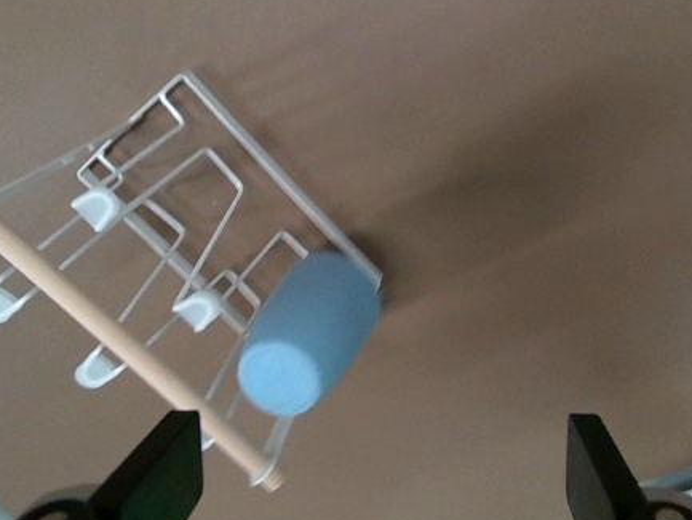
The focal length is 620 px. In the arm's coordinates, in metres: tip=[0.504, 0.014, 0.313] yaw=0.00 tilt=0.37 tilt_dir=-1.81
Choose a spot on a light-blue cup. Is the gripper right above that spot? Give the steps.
Light-blue cup: pixel (317, 319)
Going straight down, the gripper lands at: (451, 83)
Offset right in the image ≈ -0.081 m
Offset up in the image ≈ -0.120 m
Image right, in the arm's axes = (cos(yaw), sin(yaw)) = (cos(0.00), sin(0.00)) = (1.000, 0.000)
Image up, in the arm's axes = (-sin(yaw), cos(yaw)) = (0.000, 1.000)
Move = offset right · image right + offset up · image up = -0.081 · (1.000, 0.000) + (-0.120) · (0.000, 1.000) = (-0.081, -0.120) m
Target = tip + move = (0.504, 0.014) + (-0.081, -0.120) = (0.423, -0.106) m
Length of the move = √((-0.081)² + (-0.120)²) = 0.145 m
Lined up (within 0.02 m)? 0.145 ≥ 0.02, so no
